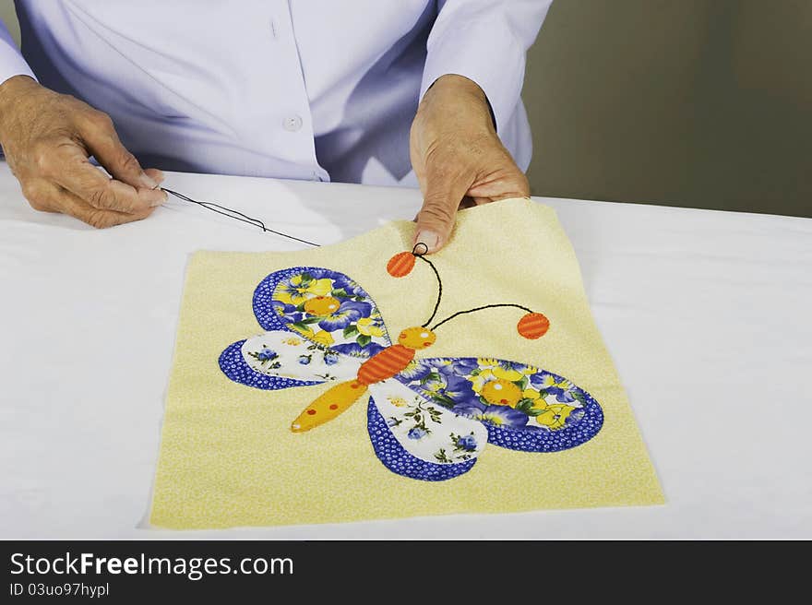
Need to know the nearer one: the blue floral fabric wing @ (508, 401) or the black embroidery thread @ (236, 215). The blue floral fabric wing.
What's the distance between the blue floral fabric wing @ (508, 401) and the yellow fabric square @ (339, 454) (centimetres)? 14.6 centimetres.
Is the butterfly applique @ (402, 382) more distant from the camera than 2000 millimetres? No.
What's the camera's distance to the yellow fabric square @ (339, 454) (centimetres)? 94.3 centimetres.
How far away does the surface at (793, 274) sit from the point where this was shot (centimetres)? 118.9 centimetres.
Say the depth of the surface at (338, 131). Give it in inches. 58.0 inches.
